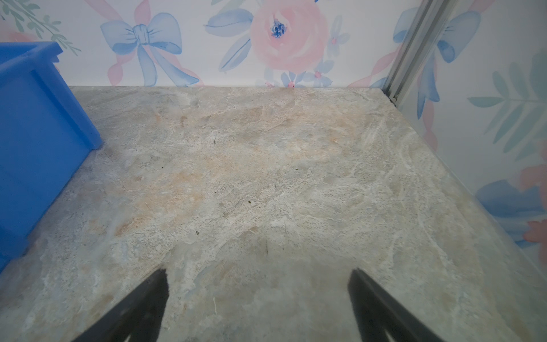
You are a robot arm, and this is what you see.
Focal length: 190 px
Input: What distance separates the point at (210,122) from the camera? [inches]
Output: Looks like 12.1 in.
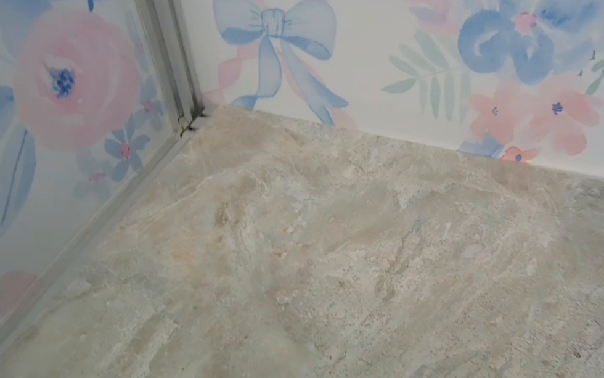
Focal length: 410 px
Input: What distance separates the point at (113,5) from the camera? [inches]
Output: Looks like 17.2 in.
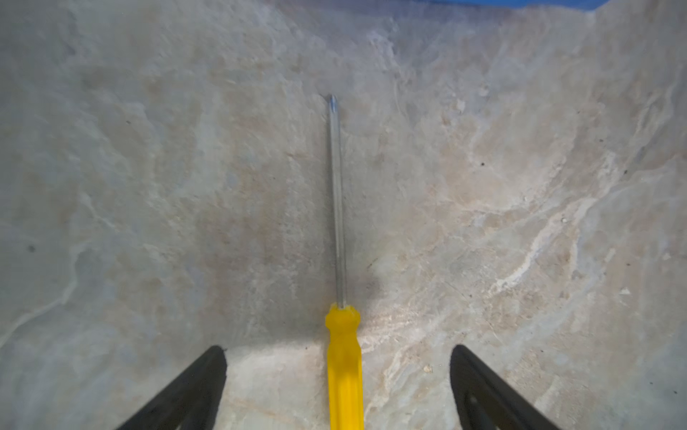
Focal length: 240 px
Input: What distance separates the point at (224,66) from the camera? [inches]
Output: Looks like 4.2 in.
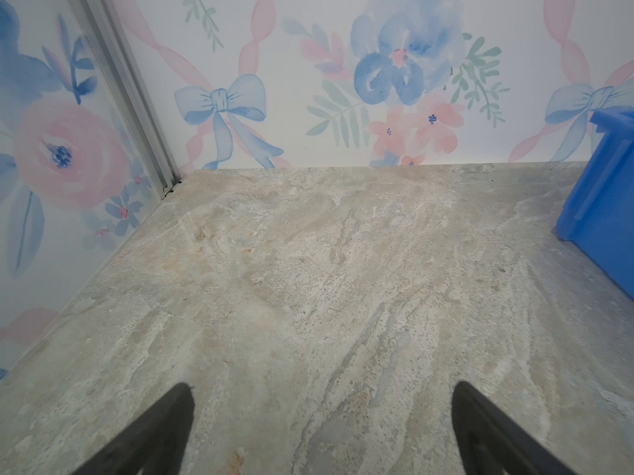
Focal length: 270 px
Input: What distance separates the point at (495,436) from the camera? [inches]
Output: Looks like 2.7 in.
